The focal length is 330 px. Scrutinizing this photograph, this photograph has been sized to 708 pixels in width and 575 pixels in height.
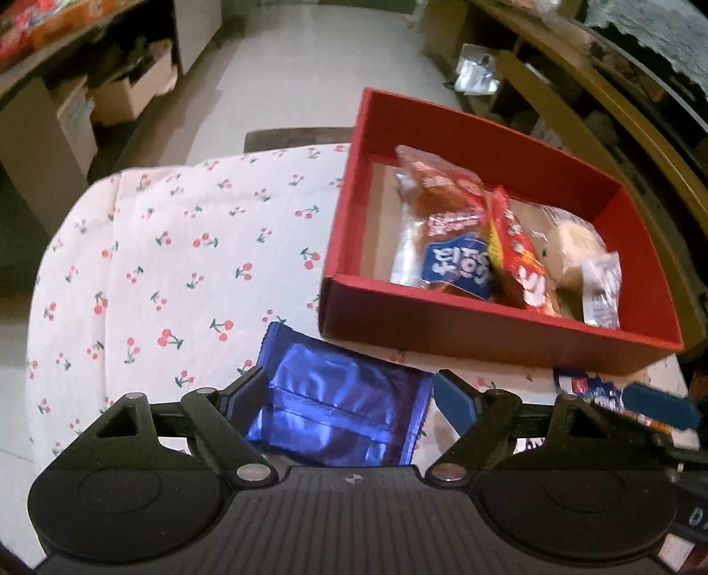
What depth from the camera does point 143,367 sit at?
0.170m

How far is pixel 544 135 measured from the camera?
1.935 feet

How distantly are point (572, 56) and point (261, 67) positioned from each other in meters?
0.967

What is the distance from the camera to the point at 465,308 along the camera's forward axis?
0.479 feet

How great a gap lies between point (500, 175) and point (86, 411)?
1.252 feet

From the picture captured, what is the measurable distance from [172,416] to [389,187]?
23.8cm

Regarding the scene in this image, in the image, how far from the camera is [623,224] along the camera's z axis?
0.819 feet

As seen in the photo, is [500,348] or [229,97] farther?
[229,97]

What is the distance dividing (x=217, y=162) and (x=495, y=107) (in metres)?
0.732

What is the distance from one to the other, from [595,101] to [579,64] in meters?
0.090

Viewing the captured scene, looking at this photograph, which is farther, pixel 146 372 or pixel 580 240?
pixel 580 240

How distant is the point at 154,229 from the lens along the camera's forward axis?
0.690ft

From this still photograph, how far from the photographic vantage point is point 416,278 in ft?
0.651

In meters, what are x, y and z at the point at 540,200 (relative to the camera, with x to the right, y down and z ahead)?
(0.191, -0.103, 0.292)

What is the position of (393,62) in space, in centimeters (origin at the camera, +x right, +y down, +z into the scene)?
(15.1, -95.5, 106.9)

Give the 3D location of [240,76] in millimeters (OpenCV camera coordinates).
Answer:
(-380, -741, 865)

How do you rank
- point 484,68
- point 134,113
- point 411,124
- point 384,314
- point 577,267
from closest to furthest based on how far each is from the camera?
point 384,314
point 577,267
point 411,124
point 134,113
point 484,68

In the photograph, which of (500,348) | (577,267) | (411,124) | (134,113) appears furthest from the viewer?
(134,113)

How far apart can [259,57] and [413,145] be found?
44.09 inches

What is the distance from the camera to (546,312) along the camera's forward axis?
0.213 m

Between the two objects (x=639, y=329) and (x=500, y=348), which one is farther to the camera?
(x=639, y=329)

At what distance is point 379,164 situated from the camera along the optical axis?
27.8cm

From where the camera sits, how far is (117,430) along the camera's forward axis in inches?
2.74
